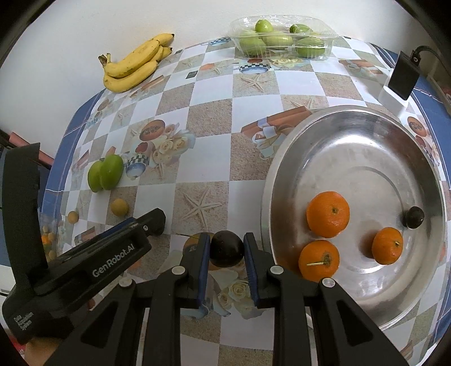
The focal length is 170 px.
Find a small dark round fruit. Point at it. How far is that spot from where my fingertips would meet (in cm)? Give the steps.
Where the fingertips would meet: pixel (226, 241), depth ≈ 12.9 cm
Small dark round fruit: pixel (226, 247), depth ≈ 11.3 cm
Ahead = object depth - fingertip depth = 11.3 - 12.9 = -1.6 cm
Right of the fingertips ≈ 0.0 cm
Down from the fingertips ≈ -0.1 cm
Straight-line distance = sqrt(ahead^2 + right^2 + down^2) = sqrt((-1.6)^2 + 0.0^2 + (-0.1)^2) = 1.6 cm
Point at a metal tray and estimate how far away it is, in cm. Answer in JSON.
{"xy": [354, 151], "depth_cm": 15.1}
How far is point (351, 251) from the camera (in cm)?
13.0
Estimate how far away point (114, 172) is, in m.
0.221
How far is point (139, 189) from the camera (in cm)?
22.2
